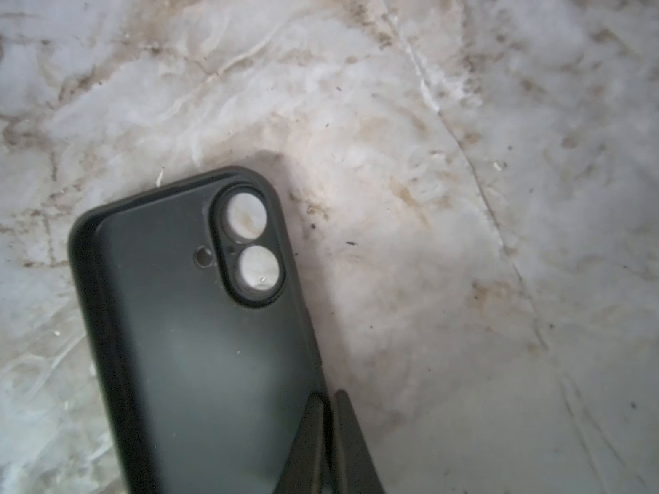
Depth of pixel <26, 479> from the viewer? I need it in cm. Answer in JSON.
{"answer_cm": 11.3}
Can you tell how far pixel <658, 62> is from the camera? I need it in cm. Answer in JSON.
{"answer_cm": 8.7}
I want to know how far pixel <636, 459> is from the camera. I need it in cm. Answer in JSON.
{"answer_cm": 8.8}
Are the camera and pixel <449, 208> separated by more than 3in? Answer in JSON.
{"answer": true}
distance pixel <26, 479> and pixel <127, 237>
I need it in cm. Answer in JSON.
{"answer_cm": 10.1}
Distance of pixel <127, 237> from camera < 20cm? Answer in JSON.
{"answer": true}
